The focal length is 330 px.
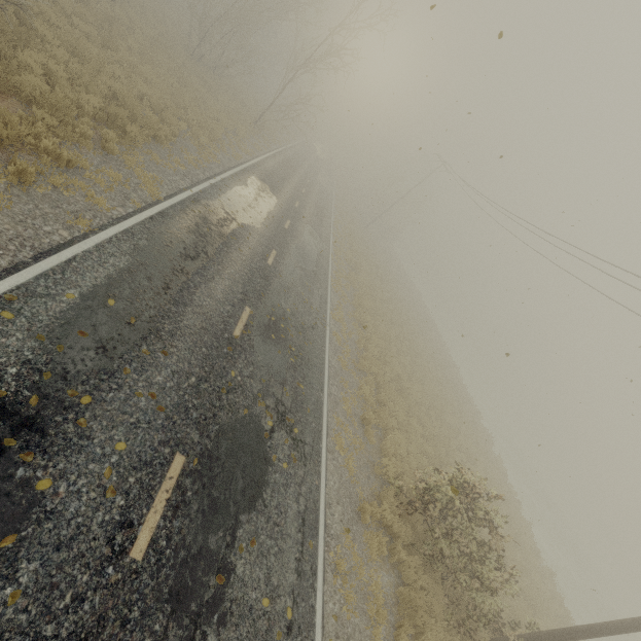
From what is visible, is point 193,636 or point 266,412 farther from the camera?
point 266,412

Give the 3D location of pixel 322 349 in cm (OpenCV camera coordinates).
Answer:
(8, 106, 1228)

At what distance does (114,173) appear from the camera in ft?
28.7

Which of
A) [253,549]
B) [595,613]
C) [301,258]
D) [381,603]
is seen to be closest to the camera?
[253,549]

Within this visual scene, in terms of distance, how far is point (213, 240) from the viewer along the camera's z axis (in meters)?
10.5

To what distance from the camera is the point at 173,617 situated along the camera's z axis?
4149 mm

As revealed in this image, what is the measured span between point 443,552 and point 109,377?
9.74 metres

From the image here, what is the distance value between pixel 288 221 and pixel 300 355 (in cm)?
986

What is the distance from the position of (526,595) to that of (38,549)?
1801 cm

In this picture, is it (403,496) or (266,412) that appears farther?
(403,496)

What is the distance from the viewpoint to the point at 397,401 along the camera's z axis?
15.2 meters

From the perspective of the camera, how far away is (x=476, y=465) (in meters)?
19.8

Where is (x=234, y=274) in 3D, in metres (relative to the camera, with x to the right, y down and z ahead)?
(-2.68, -1.44, 10.18)

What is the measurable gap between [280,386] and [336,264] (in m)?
14.1

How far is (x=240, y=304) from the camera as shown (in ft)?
31.1

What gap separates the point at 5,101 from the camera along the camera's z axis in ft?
24.2

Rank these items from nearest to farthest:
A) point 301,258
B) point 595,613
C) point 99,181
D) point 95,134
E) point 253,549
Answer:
1. point 253,549
2. point 99,181
3. point 95,134
4. point 301,258
5. point 595,613

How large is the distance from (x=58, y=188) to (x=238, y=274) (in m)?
4.74

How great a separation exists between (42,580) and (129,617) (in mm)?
1061

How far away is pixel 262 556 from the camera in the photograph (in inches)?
221

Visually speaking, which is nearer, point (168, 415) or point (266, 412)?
point (168, 415)
